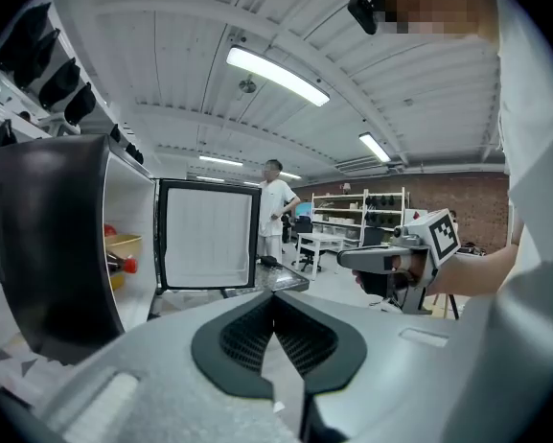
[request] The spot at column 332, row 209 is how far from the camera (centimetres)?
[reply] Roughly 442.2 cm
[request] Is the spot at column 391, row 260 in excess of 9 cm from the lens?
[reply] Yes
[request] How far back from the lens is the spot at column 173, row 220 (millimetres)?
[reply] Roughly 488 mm
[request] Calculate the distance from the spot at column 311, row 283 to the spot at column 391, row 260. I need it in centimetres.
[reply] Roughly 256.1 cm
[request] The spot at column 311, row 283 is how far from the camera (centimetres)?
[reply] Roughly 245.5 cm
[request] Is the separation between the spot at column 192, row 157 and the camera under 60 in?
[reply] No
